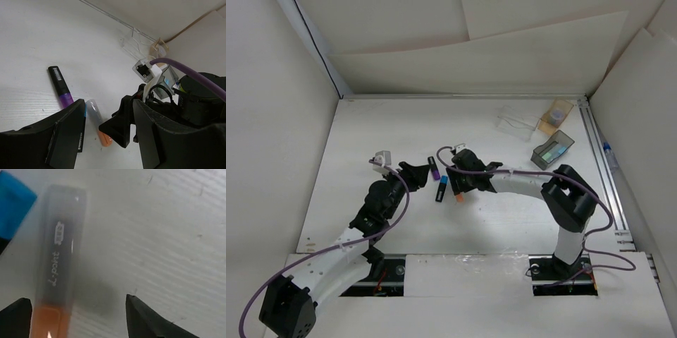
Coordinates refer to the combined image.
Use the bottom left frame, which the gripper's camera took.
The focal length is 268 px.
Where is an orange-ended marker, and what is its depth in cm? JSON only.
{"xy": [54, 276], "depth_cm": 16.2}
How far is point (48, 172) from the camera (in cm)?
16.1
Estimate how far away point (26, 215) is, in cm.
16.9
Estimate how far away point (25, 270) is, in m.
0.177
